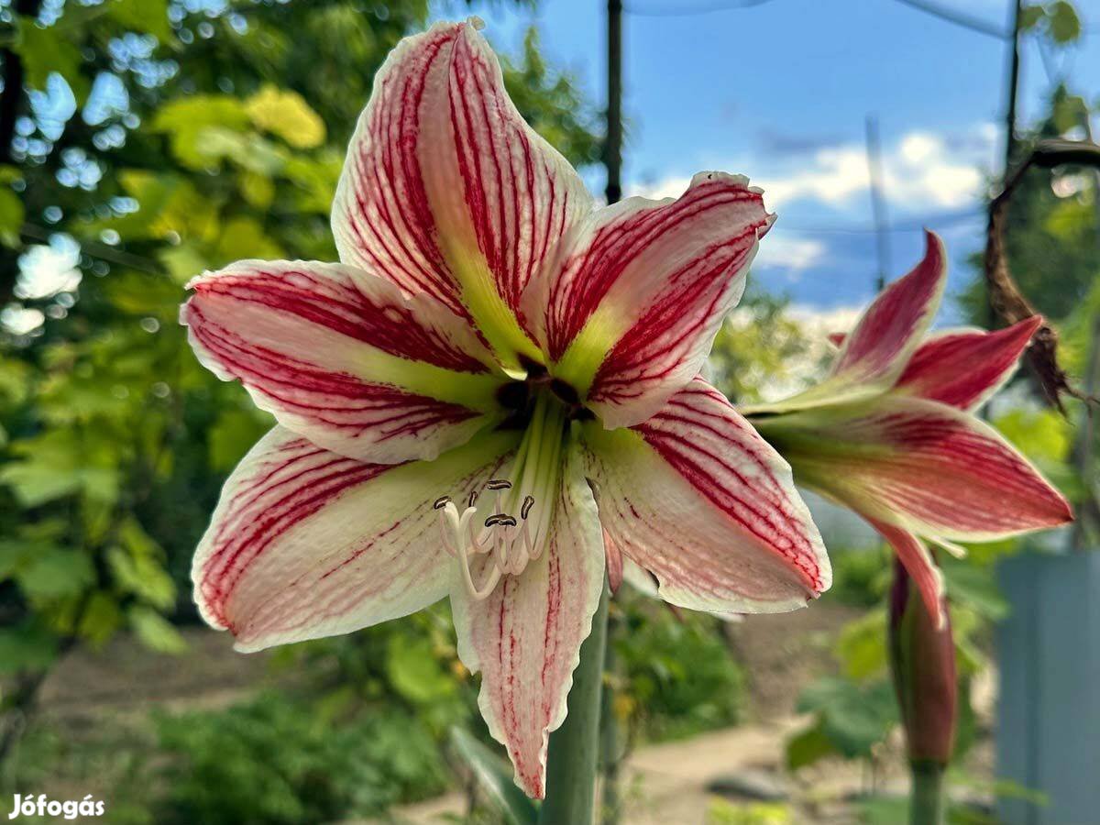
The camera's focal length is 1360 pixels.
From the viewpoint of this photo, the stamen at pixel (511, 506) is 33.9 centimeters away.
The striped petal at pixel (537, 632) sits 31.8 centimeters from the camera.
Straight-line distance, the stamen at pixel (511, 506) to the flower bud at pixel (922, 673): 13.4 centimeters.
The flower bud at pixel (922, 673) sits 38.7 centimeters from the camera.
The direct distance between the striped petal at pixel (537, 632) and the spot at pixel (921, 424) works out to 11.6 centimeters.
From the viewpoint of this photo, the spot at pixel (921, 424) is 35.4 centimeters away.
